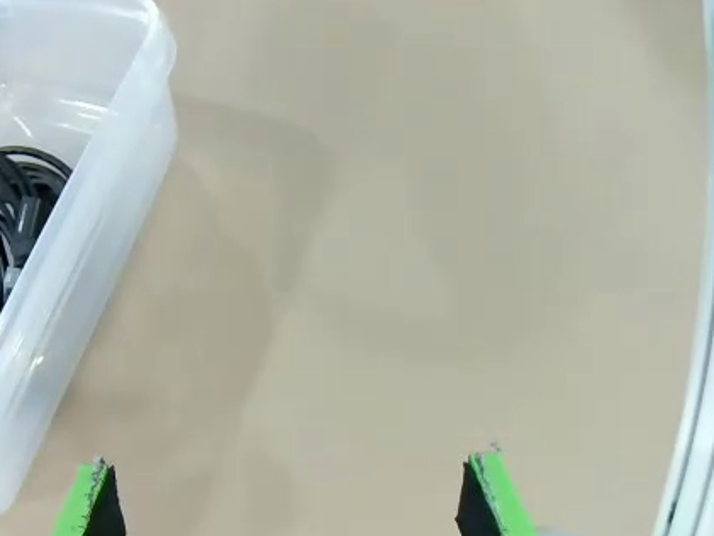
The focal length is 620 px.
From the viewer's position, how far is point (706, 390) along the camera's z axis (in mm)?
498

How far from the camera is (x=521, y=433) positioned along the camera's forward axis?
0.344 metres

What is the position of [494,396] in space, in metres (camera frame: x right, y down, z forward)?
(0.082, 0.074, 0.352)

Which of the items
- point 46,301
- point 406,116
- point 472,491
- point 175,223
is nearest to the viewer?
point 472,491

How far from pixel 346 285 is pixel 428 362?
6.8 centimetres

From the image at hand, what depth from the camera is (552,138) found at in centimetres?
41.6

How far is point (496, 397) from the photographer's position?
13.83 inches

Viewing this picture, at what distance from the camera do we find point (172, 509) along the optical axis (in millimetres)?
324

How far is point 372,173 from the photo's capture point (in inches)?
15.83

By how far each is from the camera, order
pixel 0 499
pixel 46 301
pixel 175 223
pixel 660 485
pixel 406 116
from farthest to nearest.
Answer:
1. pixel 406 116
2. pixel 175 223
3. pixel 660 485
4. pixel 0 499
5. pixel 46 301

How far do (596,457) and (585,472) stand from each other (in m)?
0.011

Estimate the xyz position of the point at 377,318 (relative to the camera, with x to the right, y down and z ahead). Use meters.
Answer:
(0.012, 0.030, 0.367)

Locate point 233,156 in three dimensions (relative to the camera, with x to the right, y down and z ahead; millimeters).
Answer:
(-83, -76, 406)

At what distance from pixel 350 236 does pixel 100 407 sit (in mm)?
188

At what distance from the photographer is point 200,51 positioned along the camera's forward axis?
44.0cm

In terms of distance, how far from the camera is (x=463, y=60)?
1.438 ft

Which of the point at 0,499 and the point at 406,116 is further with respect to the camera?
the point at 406,116

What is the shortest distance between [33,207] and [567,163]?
0.342m

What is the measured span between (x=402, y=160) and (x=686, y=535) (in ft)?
1.328

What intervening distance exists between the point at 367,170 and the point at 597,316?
17.7 cm

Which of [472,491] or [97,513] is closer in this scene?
[97,513]

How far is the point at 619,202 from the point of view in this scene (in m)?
0.400
